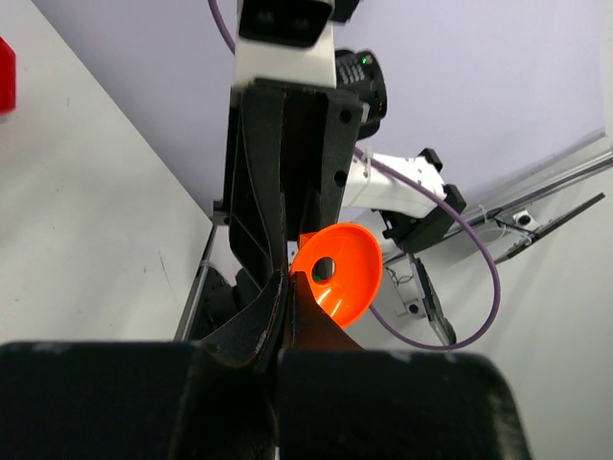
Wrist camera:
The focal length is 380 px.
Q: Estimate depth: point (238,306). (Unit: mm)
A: 612 mm
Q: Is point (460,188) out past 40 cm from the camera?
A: Yes
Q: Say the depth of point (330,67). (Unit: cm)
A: 20.6 cm
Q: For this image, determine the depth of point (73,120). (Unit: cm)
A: 56.1 cm
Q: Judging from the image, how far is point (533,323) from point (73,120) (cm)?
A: 130.3 cm
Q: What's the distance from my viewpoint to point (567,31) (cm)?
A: 71.6 cm
